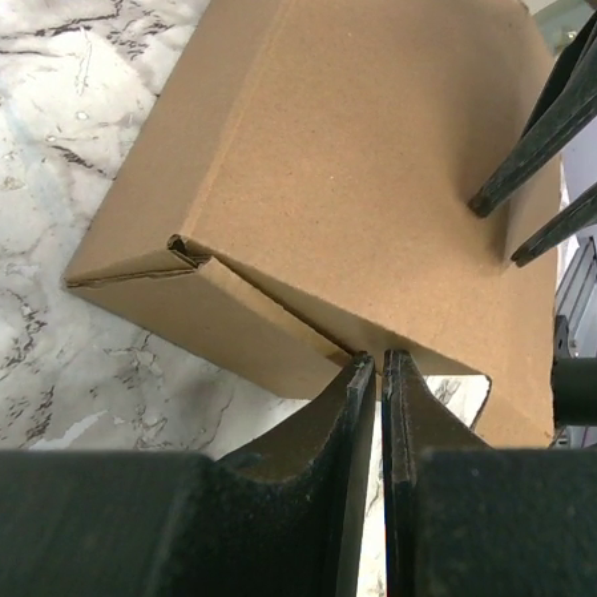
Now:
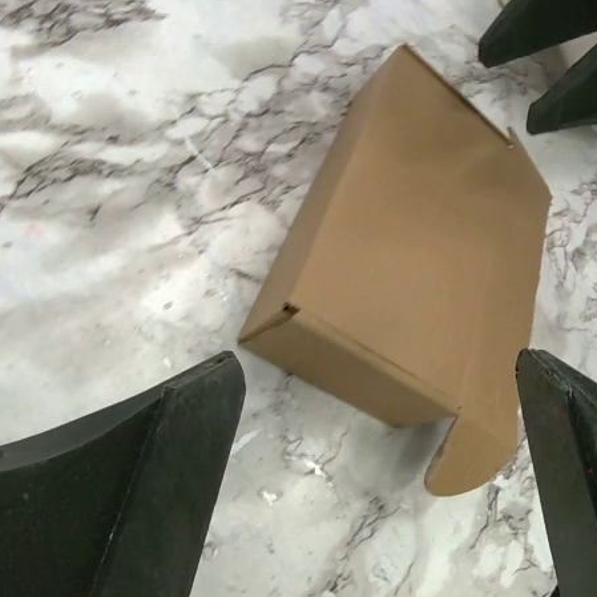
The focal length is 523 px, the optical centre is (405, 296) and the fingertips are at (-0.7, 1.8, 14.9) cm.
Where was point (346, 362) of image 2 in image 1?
[257, 327]
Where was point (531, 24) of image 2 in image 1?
out of view
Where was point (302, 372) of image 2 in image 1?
[169, 333]
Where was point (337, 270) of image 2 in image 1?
[260, 185]
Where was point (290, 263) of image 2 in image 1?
[170, 162]
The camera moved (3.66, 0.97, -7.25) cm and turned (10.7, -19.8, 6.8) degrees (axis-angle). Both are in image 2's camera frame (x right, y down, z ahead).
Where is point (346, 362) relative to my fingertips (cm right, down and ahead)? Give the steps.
Same point in image 1: (257, 327)
Lens distortion: small
Without the rotation = (257, 327) rotated by (-10.7, 19.8, -6.8) degrees = (451, 432)
Shift in x = 451 - 346 = 105 px
Pixels from centre = 451 - 405 = 46 px
Depth = (focal length * move right - pixels from centre * move ahead) / shift = (523 * 3.66 - 46 * (-7.25)) / 105 = (1914.18 - (-333.5)) / 105 = 2247.68 / 105 = 21.4 cm
Right of the camera = (x - centre x) * depth / focal length = (346 - 405) * 21.4 / 523 = -2.4 cm
Down from the camera = (y - centre y) * depth / focal length = (362 - 296) * 21.4 / 523 = 2.7 cm
Offset = (right, down, depth) - fingertips = (-2.4, 2.7, 21.4) - (-0.7, 1.8, 14.9) = (-1.7, 0.9, 6.5) cm
Between the fingers? no
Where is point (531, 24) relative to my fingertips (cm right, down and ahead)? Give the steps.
Same point in image 1: out of view, so can't triangulate
Depth by eye ≈ 25.0 cm
Right of the camera ≈ 6.1 cm
Down from the camera ≈ -13.2 cm
Offset = (right, down, depth) - fingertips = (6.1, -13.2, 25.0) - (-0.7, 1.8, 14.9) = (6.8, -15.0, 10.1) cm
Between the fingers? no
